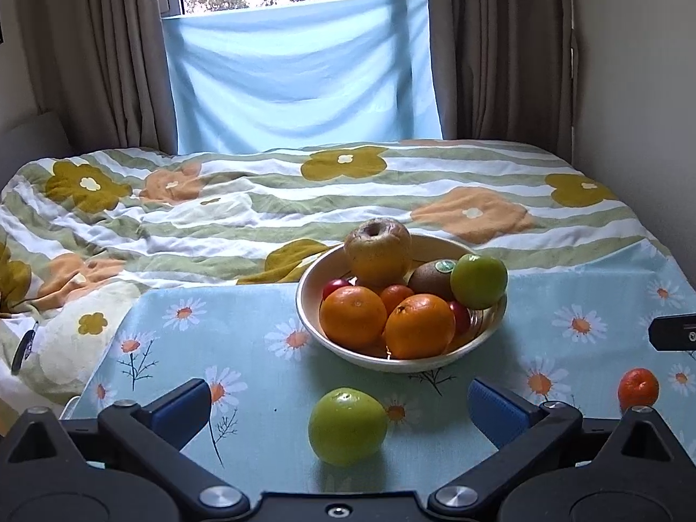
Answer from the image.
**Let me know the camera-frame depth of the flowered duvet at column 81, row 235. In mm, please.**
Around 978 mm.

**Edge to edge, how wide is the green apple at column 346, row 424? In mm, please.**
About 52 mm, judging by the image.

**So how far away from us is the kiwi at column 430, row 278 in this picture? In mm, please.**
That's 376 mm.

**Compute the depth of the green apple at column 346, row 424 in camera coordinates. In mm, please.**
252 mm or so.

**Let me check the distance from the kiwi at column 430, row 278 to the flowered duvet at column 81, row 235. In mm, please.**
Straight line: 1037 mm.

